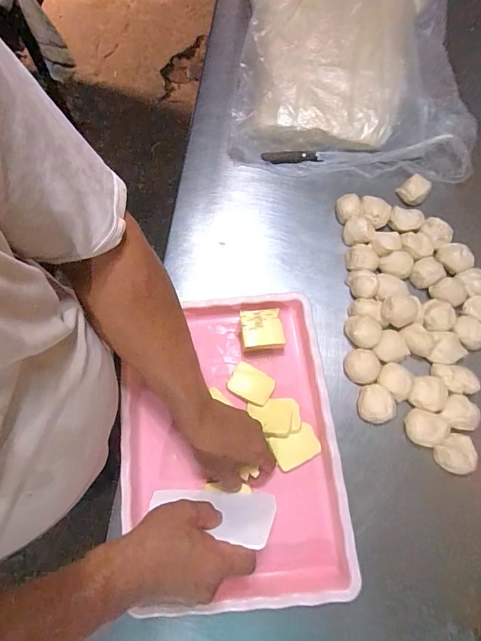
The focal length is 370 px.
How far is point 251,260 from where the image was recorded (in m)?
0.594

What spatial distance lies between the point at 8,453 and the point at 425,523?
50.6cm

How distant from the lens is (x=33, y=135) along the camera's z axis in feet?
0.655

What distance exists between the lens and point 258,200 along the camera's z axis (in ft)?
2.020

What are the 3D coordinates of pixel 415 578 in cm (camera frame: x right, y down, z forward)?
(21.2, 31.0, 50.8)

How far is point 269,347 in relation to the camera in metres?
0.547

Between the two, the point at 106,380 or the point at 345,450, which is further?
the point at 345,450

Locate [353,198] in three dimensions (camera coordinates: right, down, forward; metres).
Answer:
(0.179, -0.202, 0.593)

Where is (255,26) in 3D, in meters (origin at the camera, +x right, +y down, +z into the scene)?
(0.028, -0.545, 0.628)

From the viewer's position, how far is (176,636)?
480 millimetres

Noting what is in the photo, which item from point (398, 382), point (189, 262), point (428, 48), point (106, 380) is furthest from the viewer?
point (428, 48)

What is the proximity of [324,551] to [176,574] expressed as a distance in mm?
213

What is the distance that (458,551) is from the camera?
520 mm

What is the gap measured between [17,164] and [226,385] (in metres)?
0.393

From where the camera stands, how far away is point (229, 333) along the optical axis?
1.817ft

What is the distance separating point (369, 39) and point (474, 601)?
0.845 metres

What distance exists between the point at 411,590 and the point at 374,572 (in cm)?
4.7

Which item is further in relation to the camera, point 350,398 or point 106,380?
point 350,398

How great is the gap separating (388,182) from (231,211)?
0.271 m

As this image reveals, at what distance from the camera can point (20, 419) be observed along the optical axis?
0.264 metres

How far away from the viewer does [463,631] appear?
49.7 cm

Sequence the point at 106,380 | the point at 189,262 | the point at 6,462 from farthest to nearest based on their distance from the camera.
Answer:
the point at 189,262 → the point at 106,380 → the point at 6,462

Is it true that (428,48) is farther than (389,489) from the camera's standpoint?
Yes
